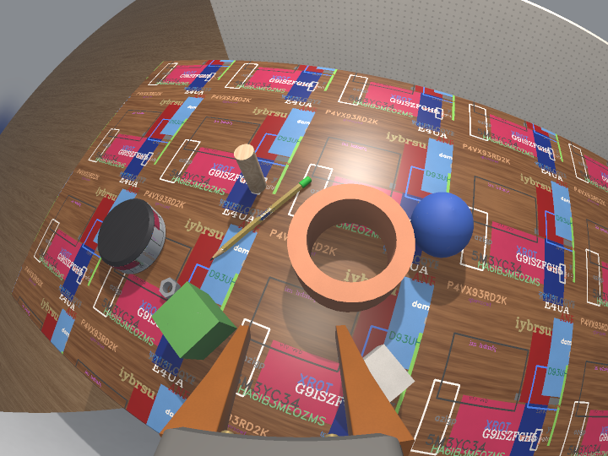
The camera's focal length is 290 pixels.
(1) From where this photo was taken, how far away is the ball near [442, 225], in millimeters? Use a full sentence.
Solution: From the viewpoint of this photo, the ball near [442, 225] is 229 mm away.
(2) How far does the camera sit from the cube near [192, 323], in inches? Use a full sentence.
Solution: From the lens, the cube near [192, 323] is about 9 in away.
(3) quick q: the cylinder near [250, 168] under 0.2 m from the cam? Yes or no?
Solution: No.
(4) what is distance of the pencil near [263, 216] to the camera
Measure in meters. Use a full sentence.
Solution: The pencil near [263, 216] lies at roughly 0.31 m from the camera.
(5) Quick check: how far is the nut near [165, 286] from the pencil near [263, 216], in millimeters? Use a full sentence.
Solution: The pencil near [263, 216] lies at a distance from the nut near [165, 286] of about 129 mm.
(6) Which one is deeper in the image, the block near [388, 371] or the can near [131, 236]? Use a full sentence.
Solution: Comparing how far the can near [131, 236] and the block near [388, 371] are from the camera, the farther is the can.
